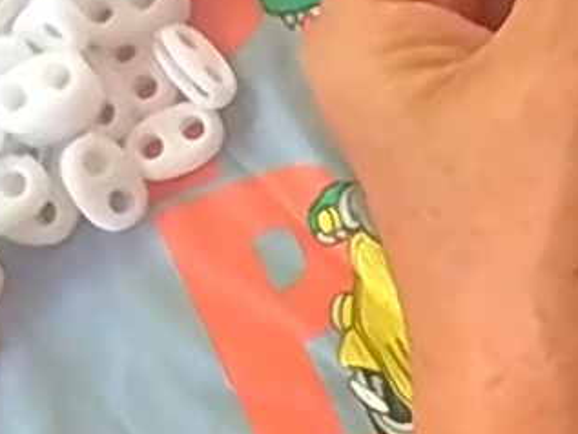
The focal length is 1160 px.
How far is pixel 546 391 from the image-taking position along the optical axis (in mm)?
198

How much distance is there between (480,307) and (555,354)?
1.5 cm

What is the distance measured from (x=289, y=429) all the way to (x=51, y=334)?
5.7cm

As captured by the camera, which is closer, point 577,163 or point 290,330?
point 577,163

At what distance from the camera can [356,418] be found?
0.25 metres

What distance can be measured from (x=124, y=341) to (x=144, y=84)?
59mm

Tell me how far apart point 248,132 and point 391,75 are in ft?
0.23

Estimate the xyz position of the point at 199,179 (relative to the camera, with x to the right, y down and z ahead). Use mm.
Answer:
(-20, -9, 269)

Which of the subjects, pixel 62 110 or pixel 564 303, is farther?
pixel 62 110

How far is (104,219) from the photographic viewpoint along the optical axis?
0.26 m

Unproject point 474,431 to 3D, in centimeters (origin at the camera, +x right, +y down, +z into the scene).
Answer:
(3.3, 3.8, 20.5)

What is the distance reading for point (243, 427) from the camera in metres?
0.26

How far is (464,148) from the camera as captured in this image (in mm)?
200

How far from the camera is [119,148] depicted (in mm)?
264

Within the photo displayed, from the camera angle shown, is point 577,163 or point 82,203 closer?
point 577,163

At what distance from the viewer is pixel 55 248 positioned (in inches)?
10.53

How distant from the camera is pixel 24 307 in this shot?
26.7 cm

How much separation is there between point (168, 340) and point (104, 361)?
15 mm

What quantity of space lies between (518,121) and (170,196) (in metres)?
0.10

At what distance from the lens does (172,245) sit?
0.27 m

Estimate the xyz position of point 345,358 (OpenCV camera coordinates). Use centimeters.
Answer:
(1.2, 3.1, 25.5)
